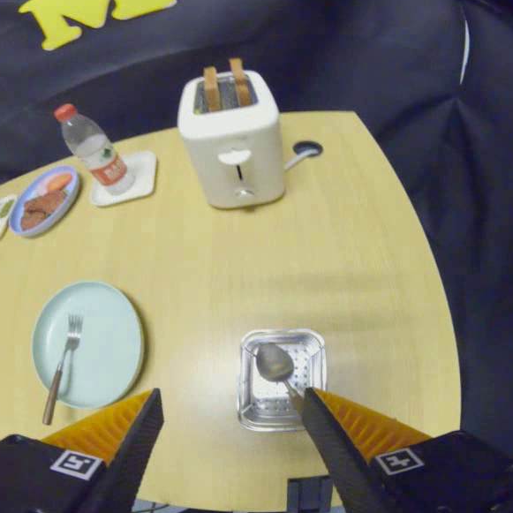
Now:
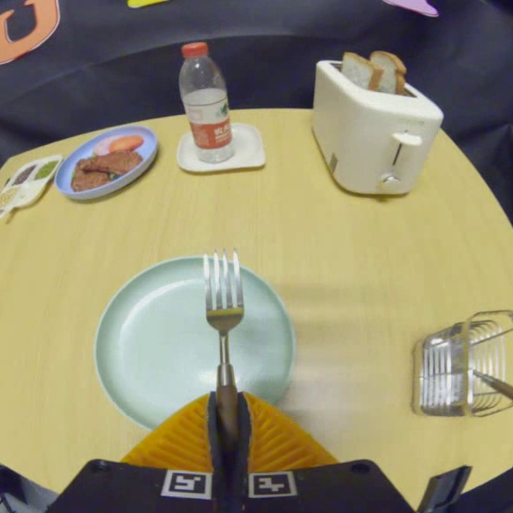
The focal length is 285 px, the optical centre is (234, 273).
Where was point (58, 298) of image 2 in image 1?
[17, 314]
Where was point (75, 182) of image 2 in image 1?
[23, 221]
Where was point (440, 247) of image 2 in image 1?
[308, 251]
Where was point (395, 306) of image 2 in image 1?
[241, 313]
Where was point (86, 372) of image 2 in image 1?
[34, 364]
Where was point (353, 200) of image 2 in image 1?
[222, 215]
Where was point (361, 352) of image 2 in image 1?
[204, 352]
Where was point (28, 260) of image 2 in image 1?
out of view
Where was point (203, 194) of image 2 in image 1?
[106, 225]
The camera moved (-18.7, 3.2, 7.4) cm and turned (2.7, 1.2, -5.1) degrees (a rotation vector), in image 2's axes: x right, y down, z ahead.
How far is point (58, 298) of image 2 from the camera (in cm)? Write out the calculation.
In image 1: (17, 314)
Lens distortion: too large to triangulate
Depth by eye ≈ 32.4 cm
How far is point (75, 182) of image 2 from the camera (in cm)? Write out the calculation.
In image 1: (23, 221)
Lens distortion: too large to triangulate
Depth by eye ≈ 40.8 cm
